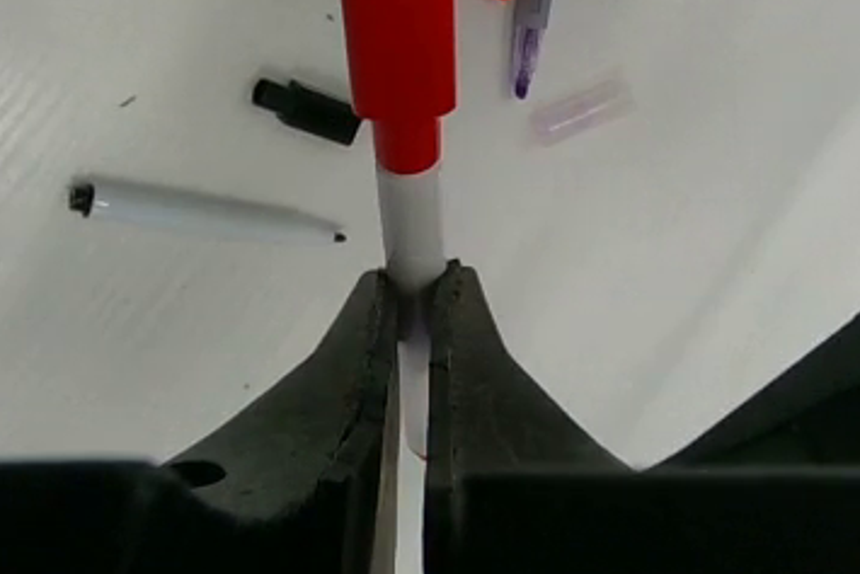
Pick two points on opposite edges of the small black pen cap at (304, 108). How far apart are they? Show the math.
Physical size ≈ 3.4 cm
Edge pixels: (256, 89), (357, 130)
Size in the image = √((357 - 256)² + (130 - 89)²) = 109 px
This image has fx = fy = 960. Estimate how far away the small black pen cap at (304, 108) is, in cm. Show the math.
Distance = focal length · physical size / size in the image = 960 · 3.4 / 109 = 29.9 cm
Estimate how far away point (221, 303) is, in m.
0.309
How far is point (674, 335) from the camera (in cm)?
41.4
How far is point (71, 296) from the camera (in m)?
0.285
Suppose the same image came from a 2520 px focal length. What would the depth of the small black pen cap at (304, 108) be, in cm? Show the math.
Distance = focal length · physical size / size in the image = 2520 · 3.4 / 109 = 78.6 cm
